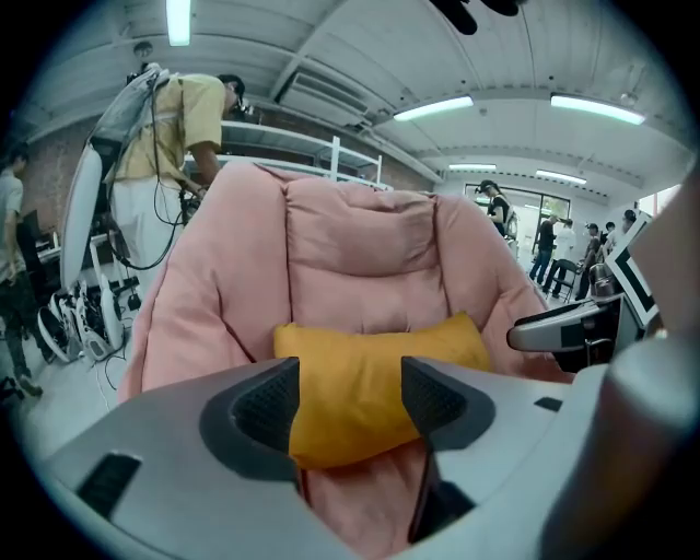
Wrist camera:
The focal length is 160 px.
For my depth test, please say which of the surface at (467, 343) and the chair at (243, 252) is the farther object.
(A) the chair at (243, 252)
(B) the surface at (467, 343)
B
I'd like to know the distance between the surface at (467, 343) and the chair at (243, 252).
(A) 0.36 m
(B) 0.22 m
A
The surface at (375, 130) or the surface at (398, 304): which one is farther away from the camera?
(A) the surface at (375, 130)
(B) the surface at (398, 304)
A
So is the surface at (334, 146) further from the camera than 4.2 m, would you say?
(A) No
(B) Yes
A
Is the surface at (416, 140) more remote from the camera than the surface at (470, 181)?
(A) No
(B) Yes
A
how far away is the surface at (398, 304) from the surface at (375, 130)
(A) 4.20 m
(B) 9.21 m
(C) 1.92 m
A
